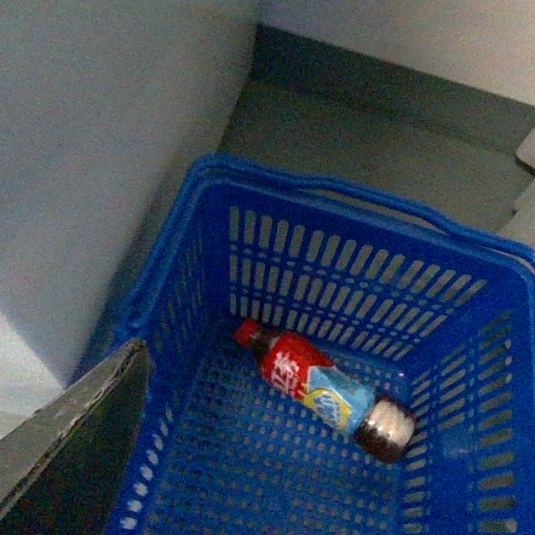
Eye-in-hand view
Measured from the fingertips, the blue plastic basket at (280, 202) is 325 mm away.
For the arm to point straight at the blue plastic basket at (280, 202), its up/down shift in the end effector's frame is 104 mm down.
